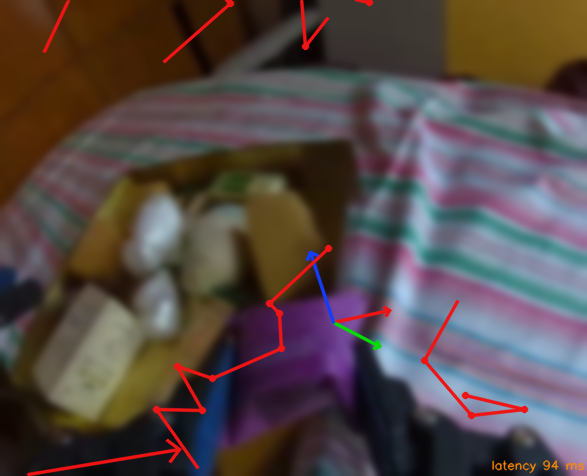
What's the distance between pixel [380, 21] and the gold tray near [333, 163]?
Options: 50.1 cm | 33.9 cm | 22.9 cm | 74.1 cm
74.1 cm
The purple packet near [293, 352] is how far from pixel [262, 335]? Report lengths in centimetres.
1.5 cm
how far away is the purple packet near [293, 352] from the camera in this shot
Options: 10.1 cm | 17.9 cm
10.1 cm
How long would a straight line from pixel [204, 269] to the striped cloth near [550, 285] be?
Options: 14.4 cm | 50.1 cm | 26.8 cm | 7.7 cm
26.8 cm
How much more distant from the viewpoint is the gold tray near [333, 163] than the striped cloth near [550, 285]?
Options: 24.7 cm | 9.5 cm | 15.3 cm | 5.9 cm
9.5 cm
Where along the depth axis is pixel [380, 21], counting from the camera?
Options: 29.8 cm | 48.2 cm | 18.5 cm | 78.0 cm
78.0 cm
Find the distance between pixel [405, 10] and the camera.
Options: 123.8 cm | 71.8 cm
71.8 cm
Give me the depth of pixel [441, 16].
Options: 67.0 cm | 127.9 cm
67.0 cm
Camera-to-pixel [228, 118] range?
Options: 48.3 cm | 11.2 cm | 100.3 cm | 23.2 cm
48.3 cm
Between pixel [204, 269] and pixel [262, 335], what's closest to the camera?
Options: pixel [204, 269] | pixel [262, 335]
pixel [262, 335]
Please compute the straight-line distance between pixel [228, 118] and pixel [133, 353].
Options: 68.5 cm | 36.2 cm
36.2 cm
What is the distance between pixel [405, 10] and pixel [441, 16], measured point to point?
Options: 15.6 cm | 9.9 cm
9.9 cm
